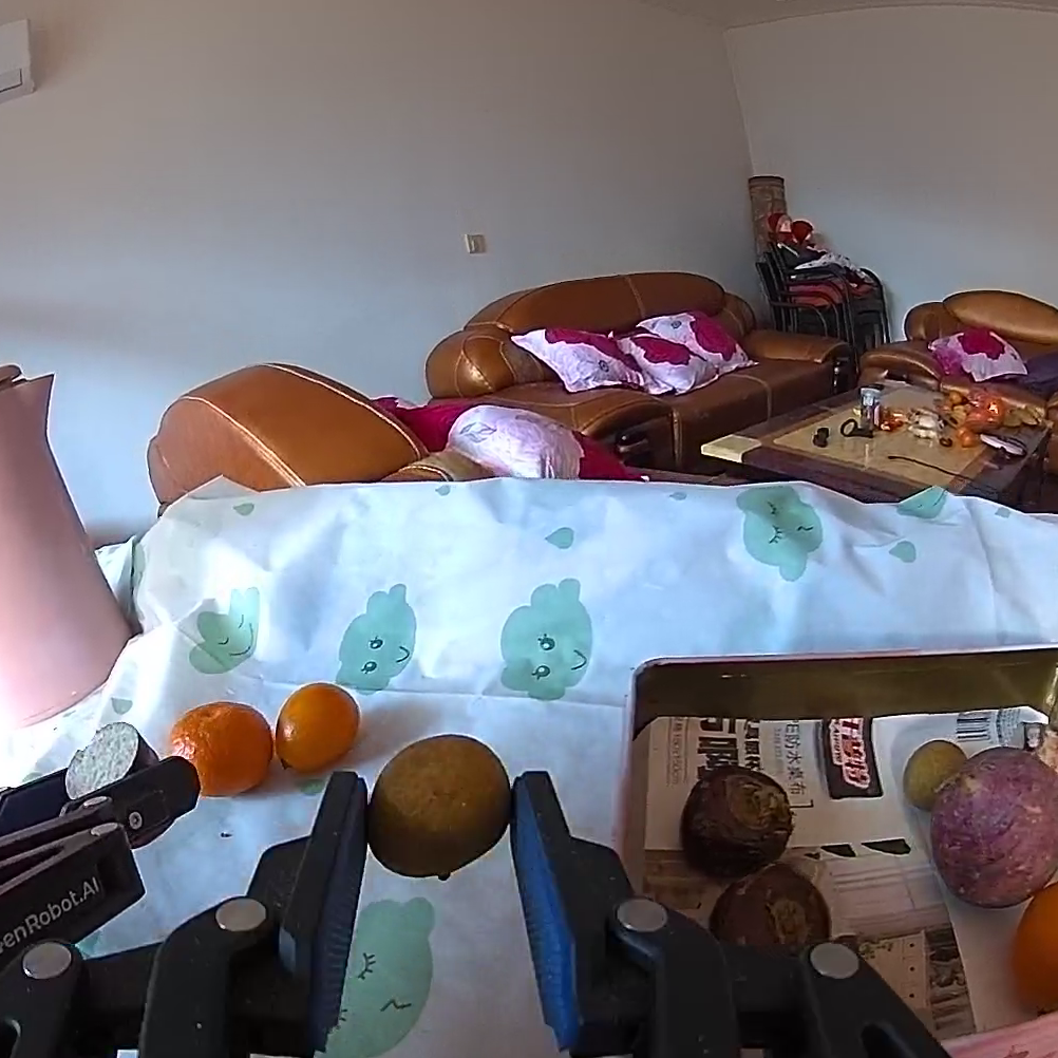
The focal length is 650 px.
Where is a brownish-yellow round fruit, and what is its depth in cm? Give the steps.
Location: (439, 803)
Edges: (434, 877), (445, 734)
Apparent size = √((445 − 434)² + (877 − 734)²) = 143 px
True size ≈ 2.6 cm
Depth = focal length × true size ÷ apparent size = 650 × 2.6 ÷ 143 = 11.8 cm
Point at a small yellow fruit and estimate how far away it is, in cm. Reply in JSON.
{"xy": [933, 769], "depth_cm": 17.3}
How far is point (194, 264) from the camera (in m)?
1.999
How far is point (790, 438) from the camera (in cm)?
150.4
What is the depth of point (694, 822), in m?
0.190
